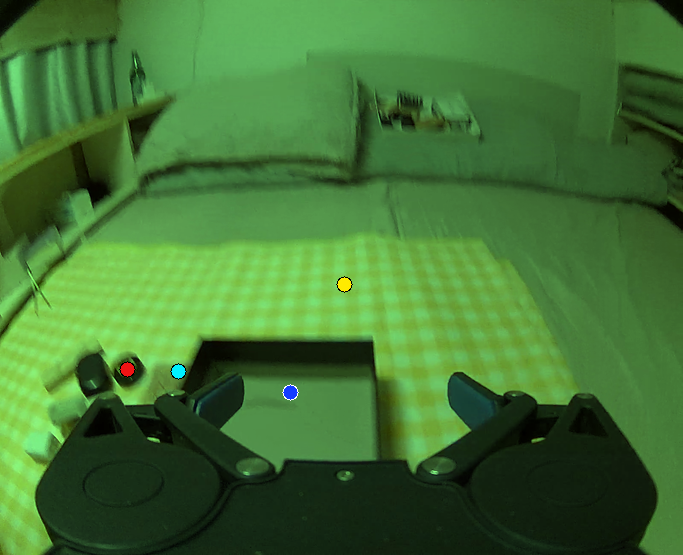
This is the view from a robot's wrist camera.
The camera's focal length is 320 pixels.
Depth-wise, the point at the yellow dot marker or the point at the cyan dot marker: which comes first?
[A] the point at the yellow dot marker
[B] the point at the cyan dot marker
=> [B]
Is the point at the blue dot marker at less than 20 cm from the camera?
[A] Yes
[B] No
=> [B]
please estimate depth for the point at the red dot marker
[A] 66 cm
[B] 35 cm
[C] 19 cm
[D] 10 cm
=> [B]
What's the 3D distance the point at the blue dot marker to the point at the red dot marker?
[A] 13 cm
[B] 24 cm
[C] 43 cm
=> [B]
